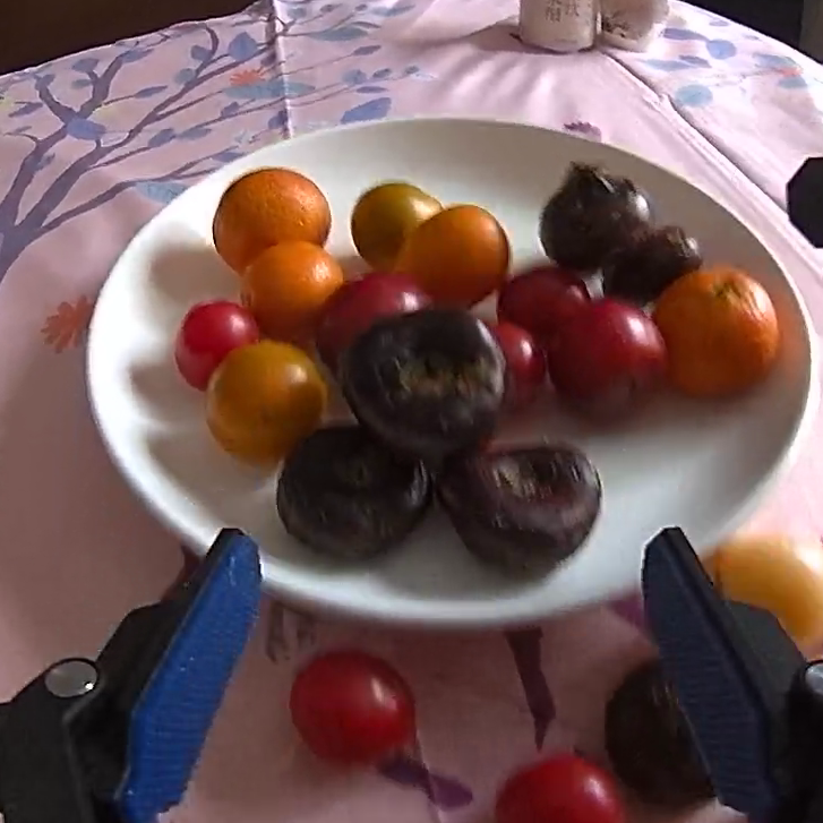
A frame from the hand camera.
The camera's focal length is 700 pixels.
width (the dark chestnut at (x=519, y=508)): 4.1 cm
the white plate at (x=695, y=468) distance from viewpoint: 21.2 cm
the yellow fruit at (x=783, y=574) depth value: 15.5 cm
